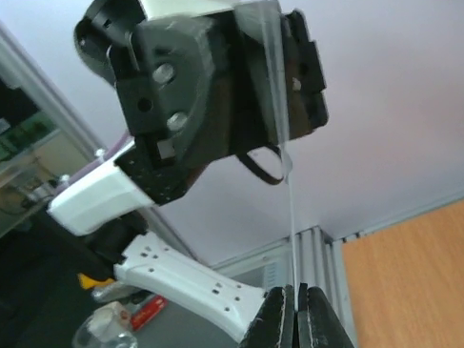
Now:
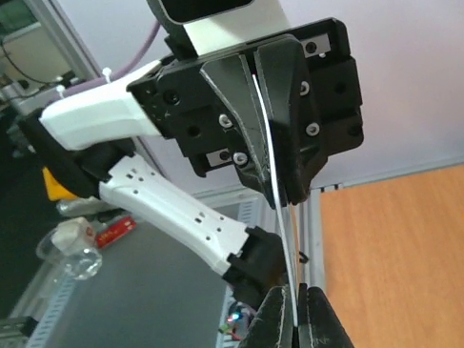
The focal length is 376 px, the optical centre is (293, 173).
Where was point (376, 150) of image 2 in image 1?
[391, 191]
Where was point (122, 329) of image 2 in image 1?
out of view
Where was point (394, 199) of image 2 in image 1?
[417, 240]
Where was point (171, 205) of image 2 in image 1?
[186, 282]
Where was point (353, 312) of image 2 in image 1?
out of view
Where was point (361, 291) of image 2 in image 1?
[395, 344]
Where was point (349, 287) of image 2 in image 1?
[382, 341]
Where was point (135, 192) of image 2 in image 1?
[151, 270]
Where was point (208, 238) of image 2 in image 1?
[227, 309]
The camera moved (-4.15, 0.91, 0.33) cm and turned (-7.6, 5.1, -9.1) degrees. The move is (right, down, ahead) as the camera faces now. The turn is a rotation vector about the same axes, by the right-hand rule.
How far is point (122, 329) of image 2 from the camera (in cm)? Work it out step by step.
Match in image 1: out of view, so can't triangulate
Estimated depth ≈ 63.1 cm
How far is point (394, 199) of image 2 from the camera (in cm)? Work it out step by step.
Match in image 1: (417, 240)
Lens distortion: small
Corrected for the turn = (417, 240) rotated by (7.6, -5.1, 9.1) degrees = (371, 204)
Parallax in x = 371 - 394 = -23 px
Pixels from centre = 371 - 293 = 78 px
Depth = (focal length * move right - pixels from centre * move ahead) / parallax = (376 * (-4.15) - 78 * 0.33) / (-23) = (-1560.4 - 25.74) / (-23) = -1586.14 / (-23) = 69.0 cm
